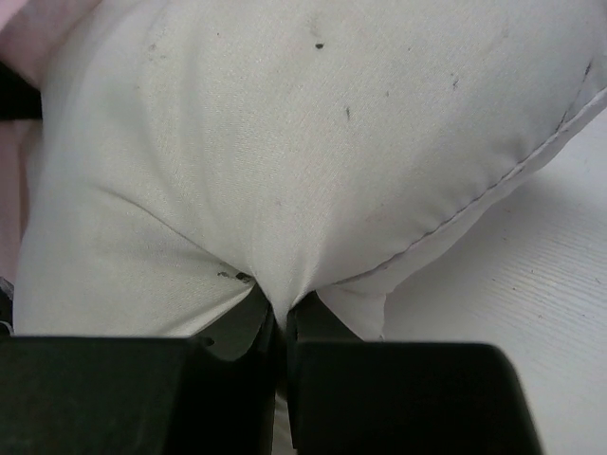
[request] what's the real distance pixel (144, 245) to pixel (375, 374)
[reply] approx. 114 mm
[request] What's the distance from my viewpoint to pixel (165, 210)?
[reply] approx. 123 mm
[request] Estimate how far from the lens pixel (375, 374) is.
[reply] approx. 32 mm
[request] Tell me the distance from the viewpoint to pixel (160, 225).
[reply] approx. 125 mm
